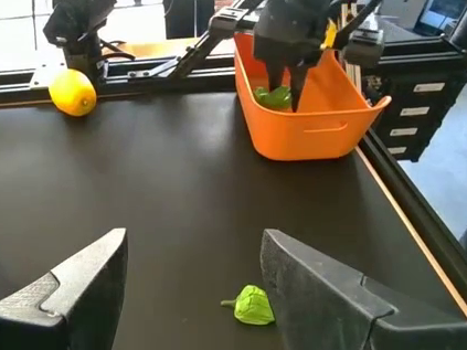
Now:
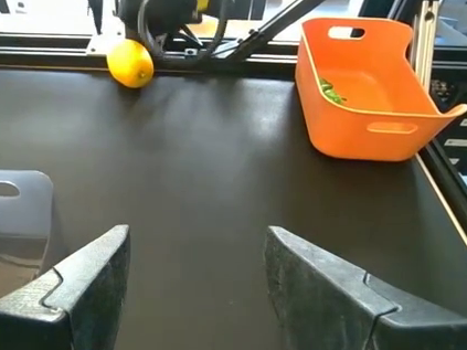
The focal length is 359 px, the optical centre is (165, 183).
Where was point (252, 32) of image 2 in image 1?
[189, 49]
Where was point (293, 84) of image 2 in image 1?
[235, 94]
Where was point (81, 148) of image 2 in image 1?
[27, 182]
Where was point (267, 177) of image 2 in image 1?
[215, 188]
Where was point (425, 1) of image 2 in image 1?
[344, 4]
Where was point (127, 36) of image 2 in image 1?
[69, 66]
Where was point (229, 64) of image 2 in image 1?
[170, 82]
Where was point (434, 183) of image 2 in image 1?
[375, 174]
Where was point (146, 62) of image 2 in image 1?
[88, 89]
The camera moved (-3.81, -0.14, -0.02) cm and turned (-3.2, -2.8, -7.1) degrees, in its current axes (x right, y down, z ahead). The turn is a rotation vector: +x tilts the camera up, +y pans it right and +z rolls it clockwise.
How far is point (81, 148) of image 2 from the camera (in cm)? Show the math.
In image 1: (27, 182)
Lens distortion: small
With the camera's turn undone = (27, 182) rotated by (3.2, 2.8, 7.1) degrees = (49, 146)
Parallax in x = 49 - 81 = -32 px
Pixels from centre = 49 - 165 = -116 px
Depth = (focal length * move right - pixels from centre * move ahead) / parallax = (359 * (-3.81) - (-116) * (-0.02)) / (-32) = (-1367.79 - 2.32) / (-32) = -1370.11 / (-32) = 42.8 cm
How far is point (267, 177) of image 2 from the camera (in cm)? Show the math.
In image 1: (215, 188)
Lens distortion: small
With the camera's turn undone = (215, 188) rotated by (3.2, 2.8, 7.1) degrees = (233, 175)
Parallax in x = 233 - 267 = -34 px
Pixels from centre = 233 - 165 = 68 px
Depth = (focal length * move right - pixels from centre * move ahead) / parallax = (359 * (-3.81) - 68 * (-0.02)) / (-34) = (-1367.79 - (-1.36)) / (-34) = -1366.43 / (-34) = 40.2 cm
